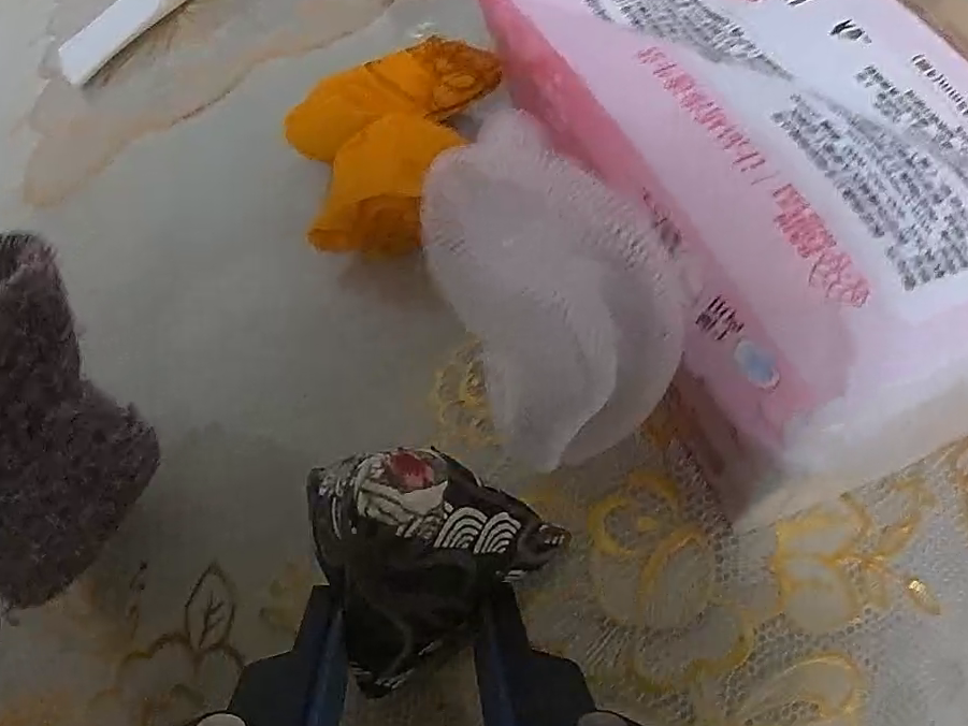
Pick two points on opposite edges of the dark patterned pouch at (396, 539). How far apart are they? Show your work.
Actual size ≈ 3.7 cm
Endpoints: (328, 465), (470, 619)
Size in pixels = sqrt((470 - 328)^2 + (619 - 465)^2) = 209 px
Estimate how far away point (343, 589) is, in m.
0.110
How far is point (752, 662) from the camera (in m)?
0.115
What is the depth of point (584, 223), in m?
0.089
